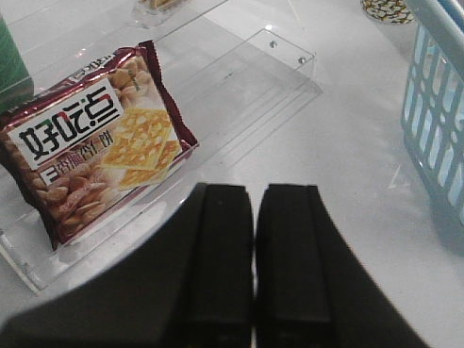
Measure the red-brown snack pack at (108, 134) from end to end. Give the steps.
True size ~ 13.7 cm
Opposite edges: (19, 186), (170, 98)
Size in pixels = sqrt((170 - 19)**2 + (186 - 98)**2) = 175 px
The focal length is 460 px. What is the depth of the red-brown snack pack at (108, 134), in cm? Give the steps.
Distance = focal length * true size / size in pixels = 460 * 13.7 / 175 = 36.0 cm
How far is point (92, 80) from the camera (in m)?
0.353
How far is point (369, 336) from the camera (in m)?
0.067
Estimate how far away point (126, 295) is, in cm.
7.0
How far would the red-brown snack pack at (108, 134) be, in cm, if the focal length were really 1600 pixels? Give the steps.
Distance = focal length * true size / size in pixels = 1600 * 13.7 / 175 = 125.3 cm
